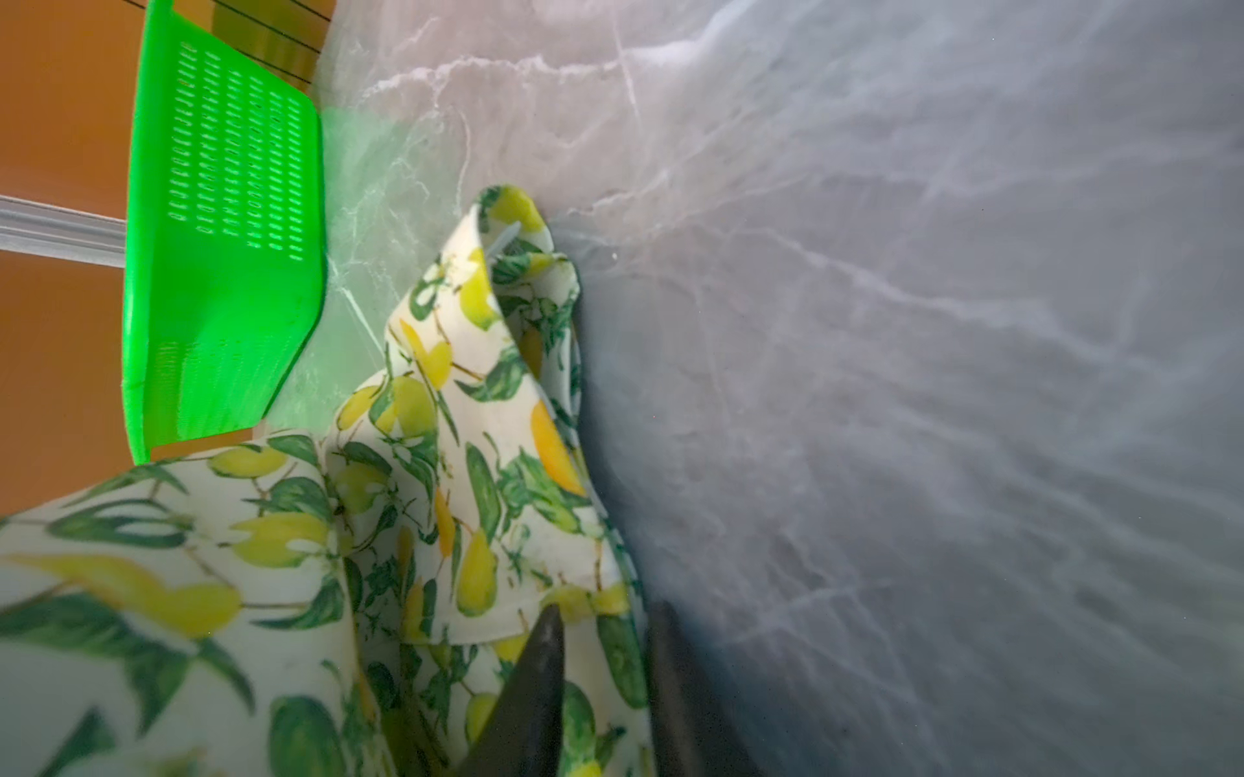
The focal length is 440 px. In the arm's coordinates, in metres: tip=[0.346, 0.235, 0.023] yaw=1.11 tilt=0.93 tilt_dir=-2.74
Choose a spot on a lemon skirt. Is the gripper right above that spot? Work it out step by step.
Lemon skirt: pixel (274, 605)
Spot straight below the gripper: (602, 625)
Error right in the image ≈ -0.039 m
Error up in the image ≈ 0.007 m
Image right, in the arm's axes = (cos(yaw), sin(yaw)) = (cos(1.11), sin(1.11)) = (0.445, 0.896)
Image up, in the arm's axes = (-sin(yaw), cos(yaw)) = (-0.896, 0.445)
Move = error right × image right + error up × image up = -0.039 × (0.445, 0.896) + 0.007 × (-0.896, 0.445) = (-0.024, -0.032) m
Goal = tip + move = (0.346, 0.235) + (-0.024, -0.032) = (0.322, 0.203) m
Distance to move = √((-0.024)² + (-0.032)²) = 0.040 m
Lined up (within 0.02 m)? 0.040 ≥ 0.02, so no
